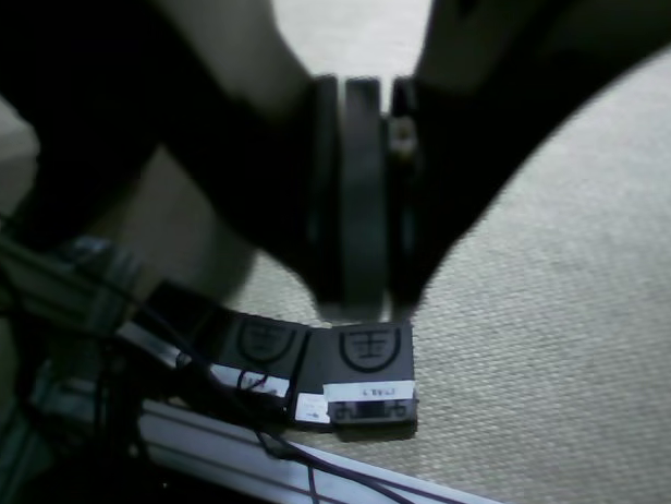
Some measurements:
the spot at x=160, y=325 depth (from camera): 0.698 metres
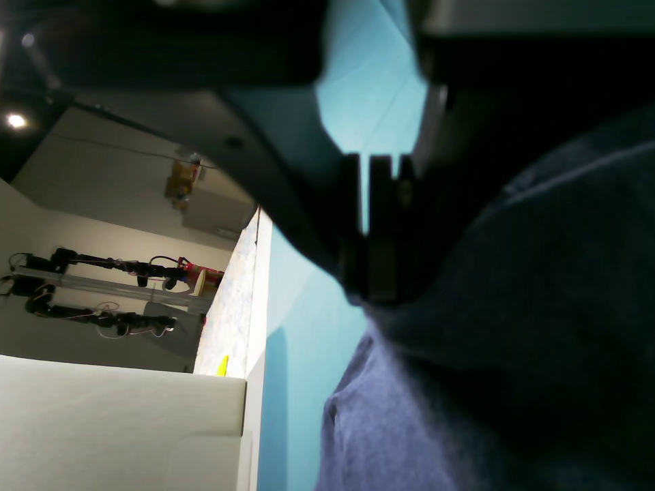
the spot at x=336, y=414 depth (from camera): 0.349 metres
